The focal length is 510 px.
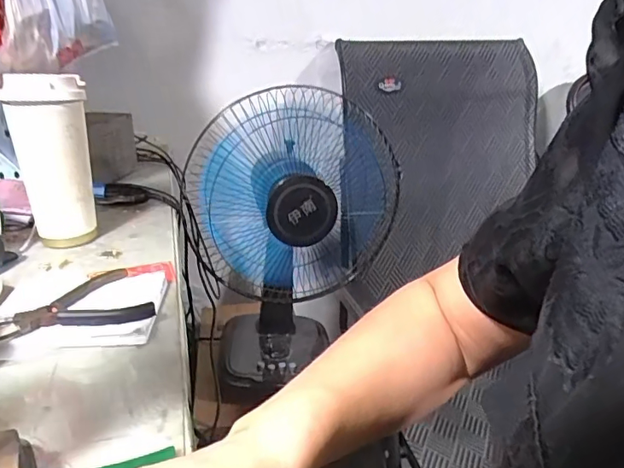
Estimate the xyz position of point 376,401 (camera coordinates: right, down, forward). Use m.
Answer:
(0.040, 0.103, 0.312)

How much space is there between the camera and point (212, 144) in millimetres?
740

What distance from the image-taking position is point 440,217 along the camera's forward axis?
3.847 feet

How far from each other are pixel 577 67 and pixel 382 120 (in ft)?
2.246

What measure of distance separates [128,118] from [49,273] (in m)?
0.433

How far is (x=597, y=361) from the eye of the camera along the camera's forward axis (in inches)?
7.64

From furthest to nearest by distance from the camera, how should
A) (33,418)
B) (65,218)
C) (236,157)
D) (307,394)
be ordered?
1. (236,157)
2. (65,218)
3. (33,418)
4. (307,394)

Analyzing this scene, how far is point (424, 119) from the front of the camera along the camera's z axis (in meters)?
1.155

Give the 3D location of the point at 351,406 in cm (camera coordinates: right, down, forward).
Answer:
(2.2, 9.9, 29.2)

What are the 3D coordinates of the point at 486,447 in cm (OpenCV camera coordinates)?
(27.6, 33.9, 81.6)

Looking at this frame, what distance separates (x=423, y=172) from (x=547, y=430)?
3.213ft

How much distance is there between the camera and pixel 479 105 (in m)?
1.192

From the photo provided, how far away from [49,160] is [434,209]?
2.748 feet

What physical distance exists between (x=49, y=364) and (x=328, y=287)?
0.504m

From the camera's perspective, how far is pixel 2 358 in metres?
0.383

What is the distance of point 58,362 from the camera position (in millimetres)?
387

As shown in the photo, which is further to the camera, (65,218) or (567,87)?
(567,87)

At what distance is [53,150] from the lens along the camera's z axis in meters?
0.547

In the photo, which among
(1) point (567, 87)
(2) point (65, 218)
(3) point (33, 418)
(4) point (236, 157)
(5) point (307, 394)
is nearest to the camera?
(5) point (307, 394)

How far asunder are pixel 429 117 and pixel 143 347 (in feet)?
3.031

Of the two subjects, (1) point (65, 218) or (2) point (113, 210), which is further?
(2) point (113, 210)

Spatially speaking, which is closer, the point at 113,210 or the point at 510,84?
the point at 113,210

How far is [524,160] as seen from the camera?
4.007 feet
